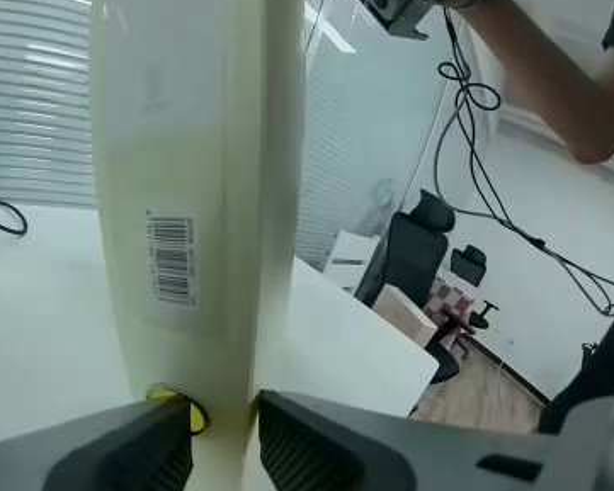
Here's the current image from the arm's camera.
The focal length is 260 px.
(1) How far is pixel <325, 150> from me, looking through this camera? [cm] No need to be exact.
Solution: 91 centimetres
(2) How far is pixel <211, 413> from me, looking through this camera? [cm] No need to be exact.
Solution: 9 centimetres
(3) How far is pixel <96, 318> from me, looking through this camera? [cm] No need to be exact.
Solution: 20 centimetres
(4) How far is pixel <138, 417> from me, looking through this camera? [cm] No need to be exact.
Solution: 6 centimetres
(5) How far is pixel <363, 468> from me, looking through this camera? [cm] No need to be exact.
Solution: 5 centimetres
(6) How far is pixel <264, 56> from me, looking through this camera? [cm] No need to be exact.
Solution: 7 centimetres
